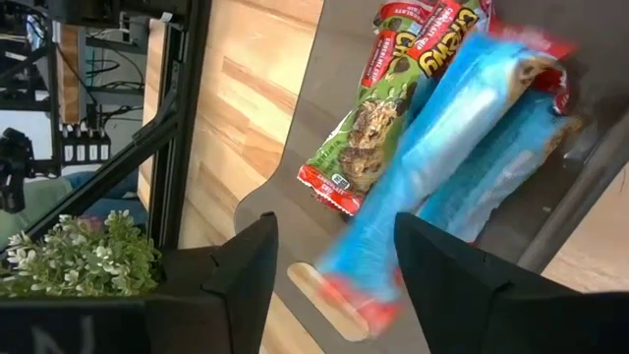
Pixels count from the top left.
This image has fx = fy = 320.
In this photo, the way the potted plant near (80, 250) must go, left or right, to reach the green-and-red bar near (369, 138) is right.
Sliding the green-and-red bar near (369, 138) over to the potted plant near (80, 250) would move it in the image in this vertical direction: down.
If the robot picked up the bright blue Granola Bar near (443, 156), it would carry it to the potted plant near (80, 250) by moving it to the left in the frame.
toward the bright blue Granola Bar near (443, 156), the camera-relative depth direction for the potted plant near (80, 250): closer
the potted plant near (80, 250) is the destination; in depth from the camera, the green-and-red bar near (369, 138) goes farther
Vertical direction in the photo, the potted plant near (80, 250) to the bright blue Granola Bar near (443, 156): up.
